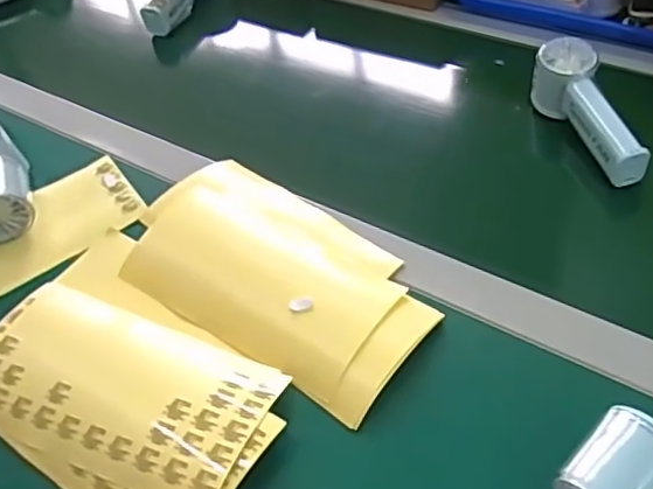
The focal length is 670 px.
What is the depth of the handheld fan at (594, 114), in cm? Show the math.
Endpoints: (545, 43), (622, 187)
Real size ≈ 14.6 cm
Size in pixels = √((622 - 545)² + (187 - 43)²) = 163 px
Depth = focal length · real size / size in pixels = 670 · 14.6 / 163 = 60.0 cm
